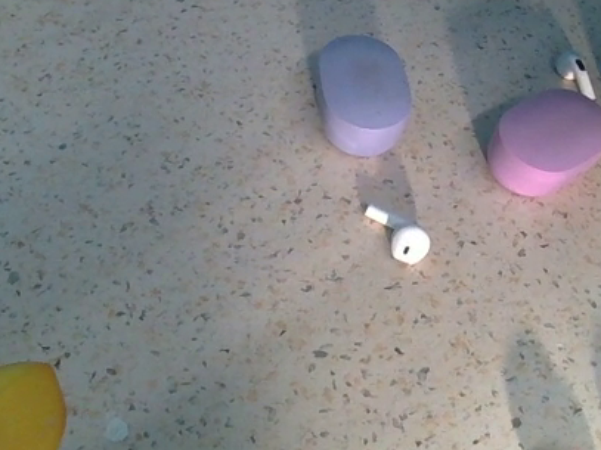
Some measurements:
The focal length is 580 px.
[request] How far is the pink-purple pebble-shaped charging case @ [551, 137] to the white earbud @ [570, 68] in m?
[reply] 0.075 m
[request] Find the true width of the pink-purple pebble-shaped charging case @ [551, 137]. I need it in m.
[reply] 0.041 m
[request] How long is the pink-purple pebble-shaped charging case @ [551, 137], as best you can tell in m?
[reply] 0.060 m
